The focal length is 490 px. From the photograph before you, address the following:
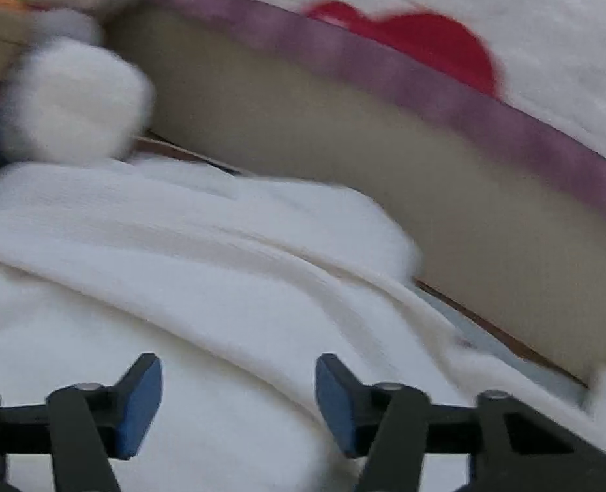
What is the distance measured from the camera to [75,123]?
13.30 inches

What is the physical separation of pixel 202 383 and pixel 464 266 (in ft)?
1.108

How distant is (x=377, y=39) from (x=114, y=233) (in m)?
0.290

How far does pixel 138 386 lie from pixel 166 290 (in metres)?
0.140

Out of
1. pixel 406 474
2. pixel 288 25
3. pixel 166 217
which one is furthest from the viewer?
pixel 288 25

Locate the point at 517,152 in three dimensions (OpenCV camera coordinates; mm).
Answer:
(194, -82, 406)

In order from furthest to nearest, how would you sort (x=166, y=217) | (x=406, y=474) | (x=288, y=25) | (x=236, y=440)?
(x=288, y=25) > (x=166, y=217) > (x=236, y=440) > (x=406, y=474)

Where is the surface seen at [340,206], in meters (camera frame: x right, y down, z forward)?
(0.029, -0.030, 0.371)

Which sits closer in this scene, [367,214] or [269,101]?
[367,214]

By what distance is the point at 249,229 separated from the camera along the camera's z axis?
1.025 ft

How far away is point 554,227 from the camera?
42.2 centimetres

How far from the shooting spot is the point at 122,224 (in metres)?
0.271

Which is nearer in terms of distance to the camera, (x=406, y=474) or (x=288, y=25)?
(x=406, y=474)

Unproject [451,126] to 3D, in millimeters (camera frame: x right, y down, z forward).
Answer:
(137, -107, 426)

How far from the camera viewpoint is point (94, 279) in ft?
0.748

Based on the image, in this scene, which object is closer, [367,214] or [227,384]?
[227,384]

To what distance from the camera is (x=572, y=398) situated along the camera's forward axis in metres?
0.428

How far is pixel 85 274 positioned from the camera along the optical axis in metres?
0.230

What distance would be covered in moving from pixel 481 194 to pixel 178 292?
0.312 meters

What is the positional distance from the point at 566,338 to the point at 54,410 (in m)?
0.502

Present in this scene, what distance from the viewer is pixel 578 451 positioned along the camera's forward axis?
7.2cm

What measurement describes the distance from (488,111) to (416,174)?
3.79 inches

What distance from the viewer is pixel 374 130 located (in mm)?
459
